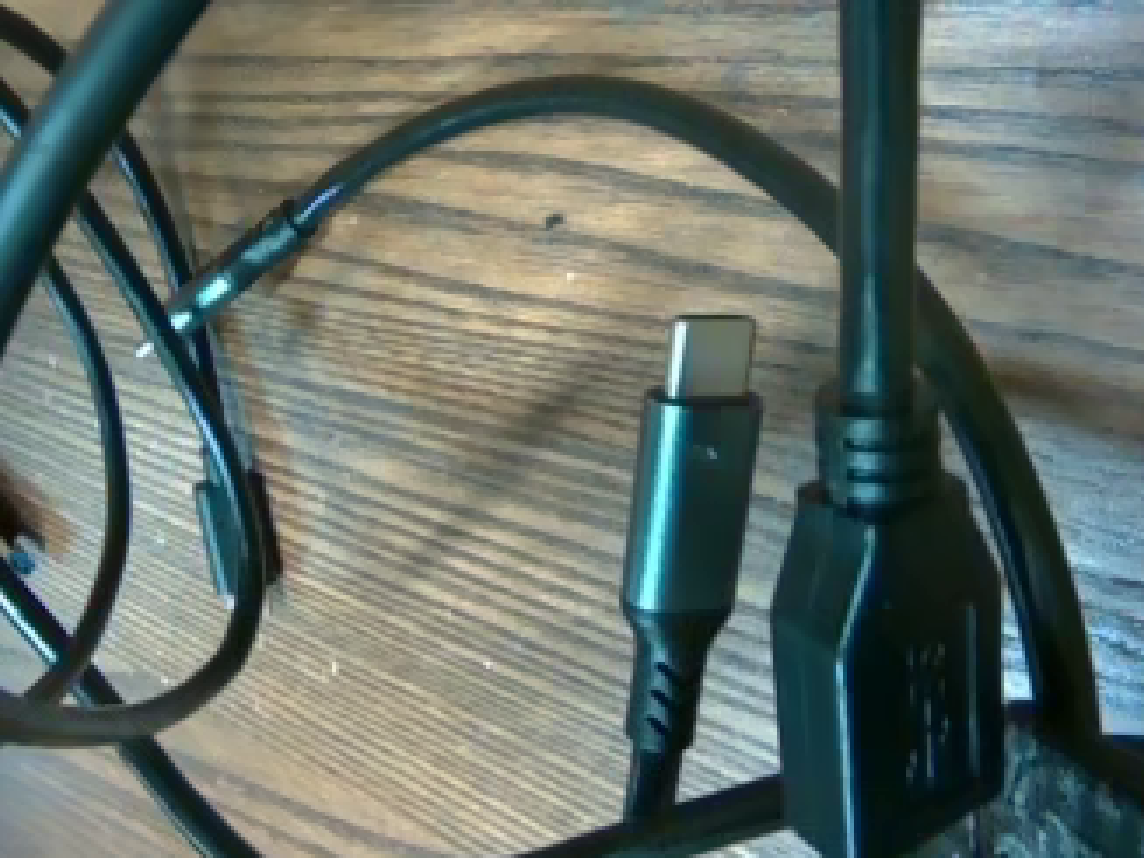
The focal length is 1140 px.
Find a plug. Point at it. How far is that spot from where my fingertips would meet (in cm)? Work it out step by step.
Where the fingertips would meet: pixel (428, 755), depth: about 9.5 cm
Plug: pixel (886, 586), depth: about 8.2 cm
Ahead = object depth - fingertip depth = 8.2 - 9.5 = -1.3 cm
Right of the fingertips: about 3.3 cm
Down from the fingertips: about -1.7 cm
Total distance = sqrt(ahead^2 + right^2 + down^2) = sqrt((-1.3)^2 + 3.3^2 + (-1.7)^2) = 3.9 cm
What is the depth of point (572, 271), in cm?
15.4
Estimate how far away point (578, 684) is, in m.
0.176
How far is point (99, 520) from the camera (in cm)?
26.7
